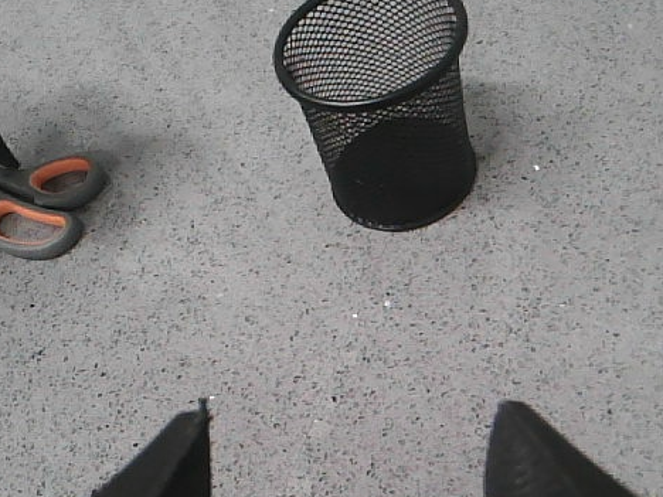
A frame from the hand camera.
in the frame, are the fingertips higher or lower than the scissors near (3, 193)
The fingertips are lower in the frame.

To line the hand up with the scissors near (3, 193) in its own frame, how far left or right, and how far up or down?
Go 22 centimeters to the left and 4 centimeters down.

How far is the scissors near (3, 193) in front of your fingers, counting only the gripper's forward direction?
About 34 centimeters along the axis.

